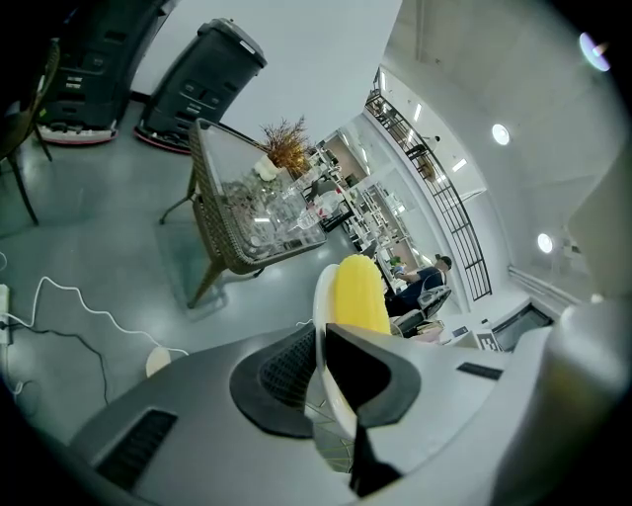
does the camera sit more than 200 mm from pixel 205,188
yes
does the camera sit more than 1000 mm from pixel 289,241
no
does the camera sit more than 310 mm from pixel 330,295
no
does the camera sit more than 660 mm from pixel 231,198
no
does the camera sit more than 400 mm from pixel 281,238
yes
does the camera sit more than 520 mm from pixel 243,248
no
